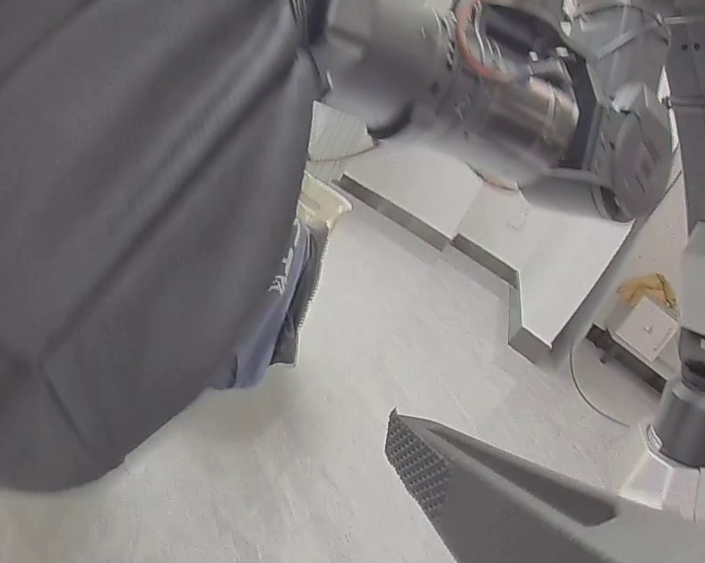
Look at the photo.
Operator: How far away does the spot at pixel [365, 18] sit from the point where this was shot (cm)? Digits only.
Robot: 13.8
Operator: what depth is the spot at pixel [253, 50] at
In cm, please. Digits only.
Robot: 12.3
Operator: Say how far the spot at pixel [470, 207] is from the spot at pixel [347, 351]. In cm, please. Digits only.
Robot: 147.7
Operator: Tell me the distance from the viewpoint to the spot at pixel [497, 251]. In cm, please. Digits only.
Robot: 269.7
